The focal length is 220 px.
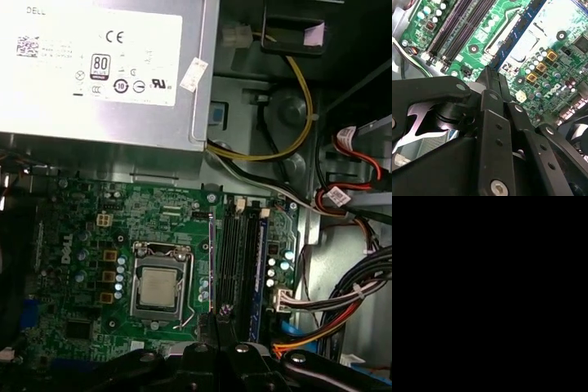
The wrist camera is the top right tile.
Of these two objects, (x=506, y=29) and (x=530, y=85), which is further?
(x=530, y=85)

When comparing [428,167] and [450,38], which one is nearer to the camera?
[428,167]

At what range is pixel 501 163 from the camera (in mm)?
74

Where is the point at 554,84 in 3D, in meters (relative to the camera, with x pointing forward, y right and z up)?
(0.304, 0.086, 0.018)

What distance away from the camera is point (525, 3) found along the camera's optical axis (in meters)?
0.246

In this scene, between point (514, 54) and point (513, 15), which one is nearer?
point (513, 15)

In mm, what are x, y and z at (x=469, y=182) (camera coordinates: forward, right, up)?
(69, -6, -27)

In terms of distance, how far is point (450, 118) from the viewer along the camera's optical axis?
113 millimetres

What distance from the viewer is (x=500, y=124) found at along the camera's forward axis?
0.096 m

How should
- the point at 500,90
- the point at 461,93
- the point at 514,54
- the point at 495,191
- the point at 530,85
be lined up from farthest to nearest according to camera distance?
1. the point at 530,85
2. the point at 514,54
3. the point at 500,90
4. the point at 461,93
5. the point at 495,191

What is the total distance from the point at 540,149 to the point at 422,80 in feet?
0.201

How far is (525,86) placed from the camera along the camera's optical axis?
11.99 inches

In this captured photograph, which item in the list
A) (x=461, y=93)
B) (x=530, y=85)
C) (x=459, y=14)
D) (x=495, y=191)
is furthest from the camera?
(x=530, y=85)

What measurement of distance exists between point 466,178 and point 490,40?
0.219 metres

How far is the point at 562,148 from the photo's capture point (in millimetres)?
112

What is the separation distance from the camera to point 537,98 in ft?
1.032

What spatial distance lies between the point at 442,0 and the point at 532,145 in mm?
202

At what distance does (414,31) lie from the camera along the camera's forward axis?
26.0 centimetres

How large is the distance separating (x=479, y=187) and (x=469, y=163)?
0.017m

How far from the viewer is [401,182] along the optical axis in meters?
0.059

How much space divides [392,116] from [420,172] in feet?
0.077

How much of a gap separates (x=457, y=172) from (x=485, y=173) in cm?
1.1

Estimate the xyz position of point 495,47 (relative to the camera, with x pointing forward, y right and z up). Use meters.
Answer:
(0.271, 0.007, 0.061)
